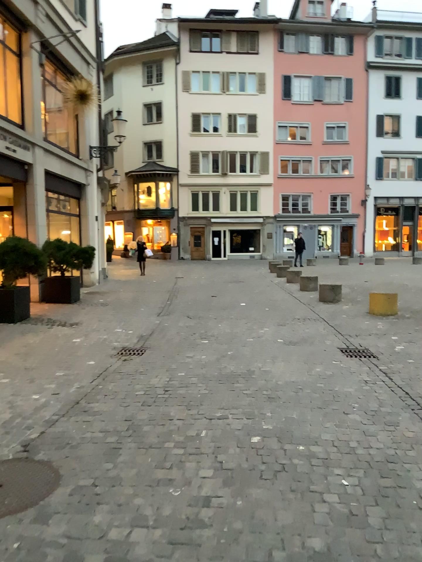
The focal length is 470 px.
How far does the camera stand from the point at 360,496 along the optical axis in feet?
8.37

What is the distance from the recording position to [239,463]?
296 cm

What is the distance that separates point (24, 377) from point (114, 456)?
2.27 m

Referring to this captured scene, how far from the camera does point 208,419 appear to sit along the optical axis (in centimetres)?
375

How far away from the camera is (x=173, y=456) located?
3086 millimetres

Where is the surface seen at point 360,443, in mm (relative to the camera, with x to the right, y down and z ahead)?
(1043, 1172, 3258)

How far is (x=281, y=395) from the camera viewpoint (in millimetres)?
4324

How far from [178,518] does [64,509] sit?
2.09ft

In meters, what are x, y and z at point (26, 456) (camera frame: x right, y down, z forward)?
(-1.25, 1.24, 3.19)

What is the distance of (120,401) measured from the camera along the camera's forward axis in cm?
425

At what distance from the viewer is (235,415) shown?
3.83m

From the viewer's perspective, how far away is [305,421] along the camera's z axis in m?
3.67

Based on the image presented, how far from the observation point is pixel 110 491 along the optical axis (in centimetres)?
266

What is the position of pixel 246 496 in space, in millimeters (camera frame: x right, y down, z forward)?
(197, 1209, 2562)
